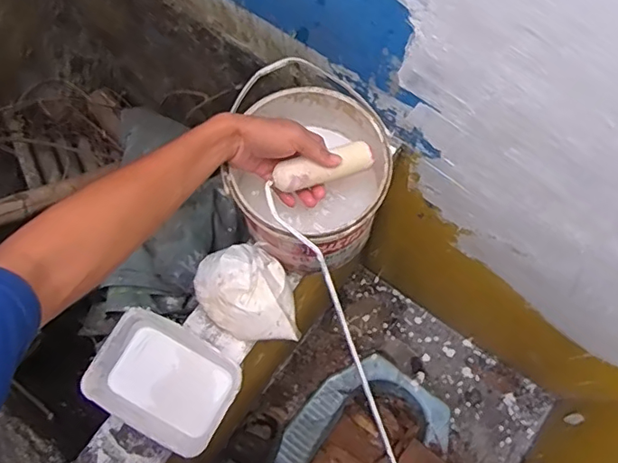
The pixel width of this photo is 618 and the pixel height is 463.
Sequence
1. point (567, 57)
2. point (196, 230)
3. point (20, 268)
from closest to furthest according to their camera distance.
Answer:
point (20, 268), point (567, 57), point (196, 230)

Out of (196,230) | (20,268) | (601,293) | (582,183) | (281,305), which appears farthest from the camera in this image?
(196,230)

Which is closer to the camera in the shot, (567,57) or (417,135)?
(567,57)

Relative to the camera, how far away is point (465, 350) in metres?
1.419

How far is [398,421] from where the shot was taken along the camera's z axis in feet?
4.640

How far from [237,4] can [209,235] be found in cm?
44.0

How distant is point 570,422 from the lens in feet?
4.055

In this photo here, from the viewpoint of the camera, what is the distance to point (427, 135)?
73.7 centimetres

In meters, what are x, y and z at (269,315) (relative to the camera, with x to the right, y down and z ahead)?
(-0.051, 0.109, 0.696)

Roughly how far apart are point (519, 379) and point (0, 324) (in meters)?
1.332

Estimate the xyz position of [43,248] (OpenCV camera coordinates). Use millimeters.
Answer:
(-197, 12, 397)

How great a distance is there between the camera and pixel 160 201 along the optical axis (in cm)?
48.0

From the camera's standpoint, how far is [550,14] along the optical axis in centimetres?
45.8

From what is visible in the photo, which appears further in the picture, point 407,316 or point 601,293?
point 407,316

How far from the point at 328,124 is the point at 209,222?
17.73 inches

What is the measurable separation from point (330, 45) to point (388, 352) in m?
0.931

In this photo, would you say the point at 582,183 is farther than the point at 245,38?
No

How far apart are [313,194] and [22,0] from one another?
0.899m

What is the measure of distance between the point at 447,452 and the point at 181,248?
0.843 m

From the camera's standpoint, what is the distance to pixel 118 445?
27.02 inches

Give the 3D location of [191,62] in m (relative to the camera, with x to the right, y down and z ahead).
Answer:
(-0.228, -0.326, 1.035)

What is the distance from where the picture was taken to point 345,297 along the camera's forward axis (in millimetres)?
1451

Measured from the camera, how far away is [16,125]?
125.2 centimetres
